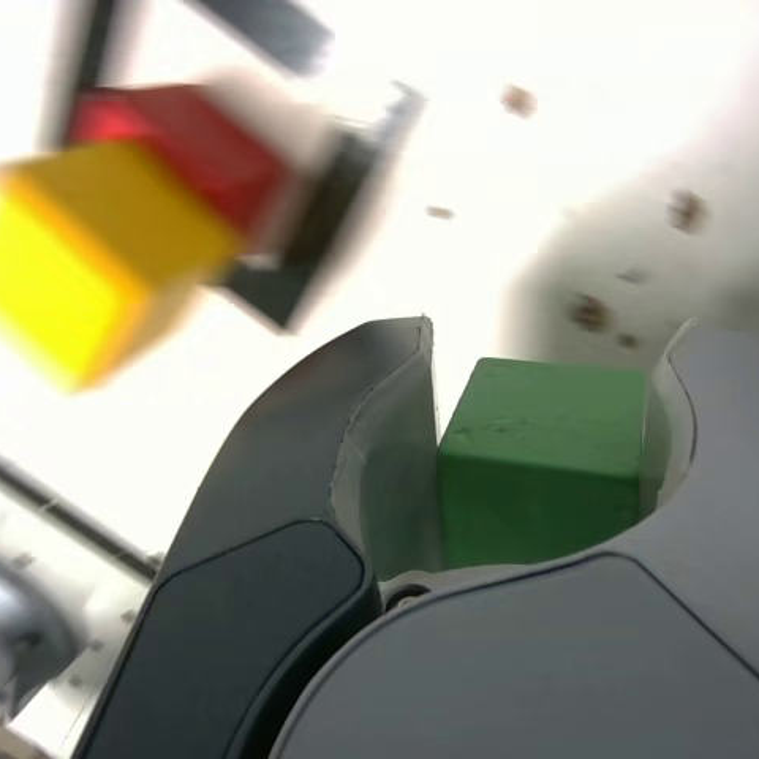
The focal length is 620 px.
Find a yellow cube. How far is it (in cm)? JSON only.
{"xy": [94, 245], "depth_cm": 13.3}
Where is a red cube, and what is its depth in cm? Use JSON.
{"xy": [209, 151], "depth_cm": 17.0}
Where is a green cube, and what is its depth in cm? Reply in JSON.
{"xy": [547, 513], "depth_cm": 11.8}
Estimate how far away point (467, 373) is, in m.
0.21
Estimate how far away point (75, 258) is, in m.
0.13
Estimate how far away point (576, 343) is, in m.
0.20
